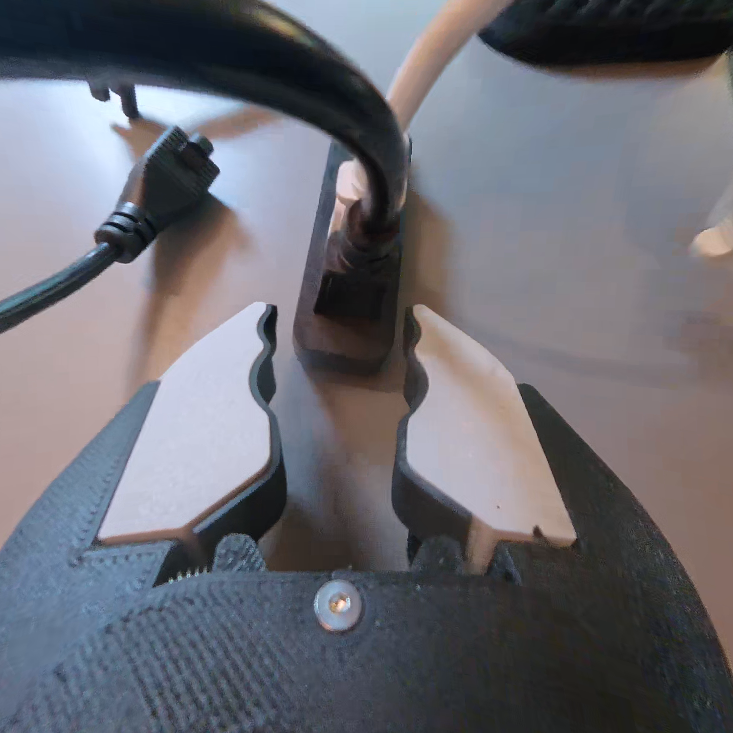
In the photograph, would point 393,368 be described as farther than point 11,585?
Yes

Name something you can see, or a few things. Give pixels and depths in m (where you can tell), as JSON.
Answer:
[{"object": "black cord", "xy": [176, 9]}, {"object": "white cord", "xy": [440, 39]}, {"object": "black power strip", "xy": [346, 324], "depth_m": 0.138}]

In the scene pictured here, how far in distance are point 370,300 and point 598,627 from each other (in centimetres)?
10.0

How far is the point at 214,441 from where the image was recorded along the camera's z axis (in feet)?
0.251

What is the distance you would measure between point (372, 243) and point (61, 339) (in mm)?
139

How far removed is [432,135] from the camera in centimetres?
21.4

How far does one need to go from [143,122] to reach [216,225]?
81mm

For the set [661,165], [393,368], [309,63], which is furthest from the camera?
[661,165]

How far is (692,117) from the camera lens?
0.786 feet

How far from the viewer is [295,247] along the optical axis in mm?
182

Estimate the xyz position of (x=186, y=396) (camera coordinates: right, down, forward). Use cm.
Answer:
(-4.0, 0.6, 8.6)

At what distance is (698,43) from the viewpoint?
0.814 feet

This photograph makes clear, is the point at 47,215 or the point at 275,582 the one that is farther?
the point at 47,215

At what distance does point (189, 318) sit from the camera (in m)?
0.165

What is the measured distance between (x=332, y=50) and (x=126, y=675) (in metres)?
0.075

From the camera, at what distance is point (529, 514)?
0.069 m

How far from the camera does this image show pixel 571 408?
173 millimetres

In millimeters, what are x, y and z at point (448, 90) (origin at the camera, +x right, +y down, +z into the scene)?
(48, -167, 227)
